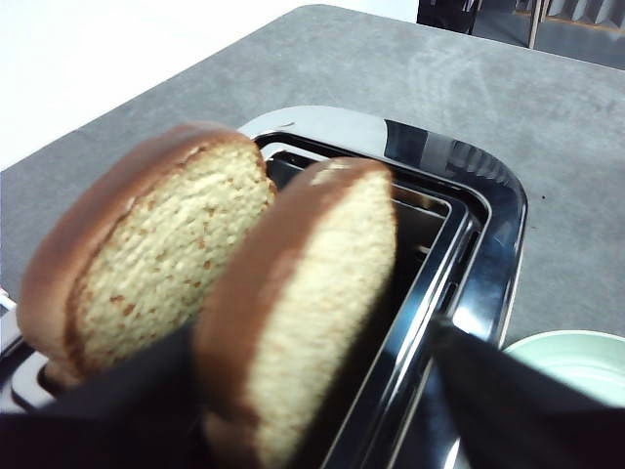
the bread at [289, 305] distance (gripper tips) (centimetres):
2.2
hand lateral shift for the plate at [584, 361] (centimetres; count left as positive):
-19.9
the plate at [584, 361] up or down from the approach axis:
down
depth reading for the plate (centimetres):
33.4
